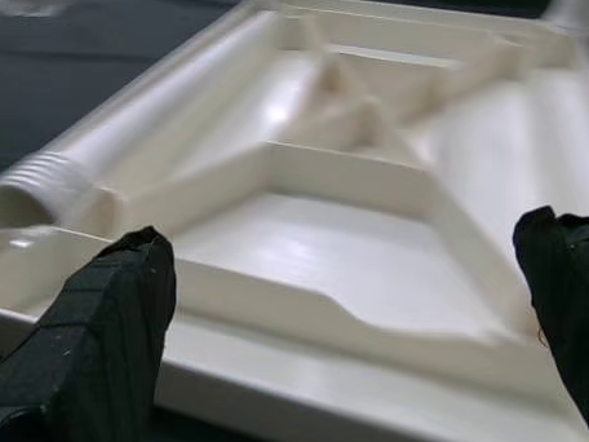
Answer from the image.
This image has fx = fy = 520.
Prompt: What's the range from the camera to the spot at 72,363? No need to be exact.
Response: Looks like 64 mm.

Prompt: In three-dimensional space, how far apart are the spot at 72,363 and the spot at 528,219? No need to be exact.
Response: It comes to 84 mm.

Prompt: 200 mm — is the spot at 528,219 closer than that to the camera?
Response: Yes

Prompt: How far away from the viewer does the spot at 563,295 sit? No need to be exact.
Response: Its depth is about 89 mm.

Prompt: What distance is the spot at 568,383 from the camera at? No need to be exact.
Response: It's about 88 mm away.

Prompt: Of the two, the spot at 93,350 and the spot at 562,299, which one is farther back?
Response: It's the spot at 562,299.

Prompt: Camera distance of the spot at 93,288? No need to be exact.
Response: Approximately 78 mm.

